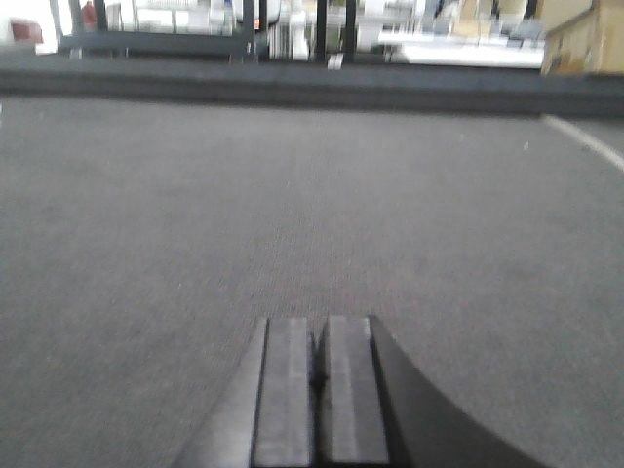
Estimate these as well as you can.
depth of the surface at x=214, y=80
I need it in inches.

It's about 36.3 in away.

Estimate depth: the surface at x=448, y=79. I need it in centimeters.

I'd estimate 90.6 cm.

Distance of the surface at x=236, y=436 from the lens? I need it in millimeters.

About 75 mm from the camera.

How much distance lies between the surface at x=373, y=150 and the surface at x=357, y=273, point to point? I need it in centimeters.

It's about 33.8 cm.

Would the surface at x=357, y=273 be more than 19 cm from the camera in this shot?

yes

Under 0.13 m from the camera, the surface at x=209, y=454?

yes

